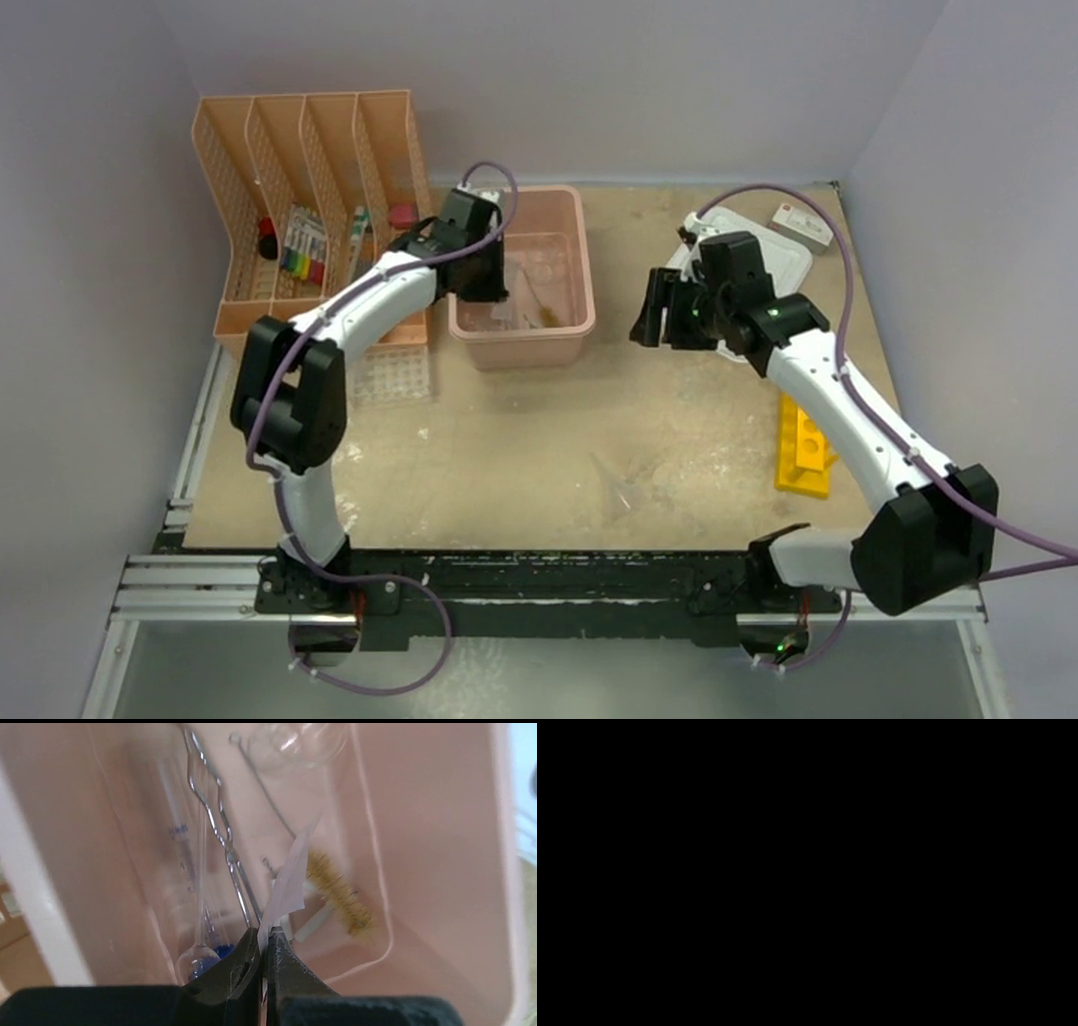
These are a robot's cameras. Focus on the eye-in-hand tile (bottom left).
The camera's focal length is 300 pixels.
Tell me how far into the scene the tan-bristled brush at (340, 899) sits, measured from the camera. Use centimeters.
approximately 25.3 cm
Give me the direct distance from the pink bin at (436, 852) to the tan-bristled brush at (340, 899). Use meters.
approximately 0.088 m
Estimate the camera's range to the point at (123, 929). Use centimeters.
approximately 15.4 cm
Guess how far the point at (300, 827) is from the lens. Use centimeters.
approximately 26.4 cm
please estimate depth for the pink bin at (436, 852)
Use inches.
approximately 7.4 in
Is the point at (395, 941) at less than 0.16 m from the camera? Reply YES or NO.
NO
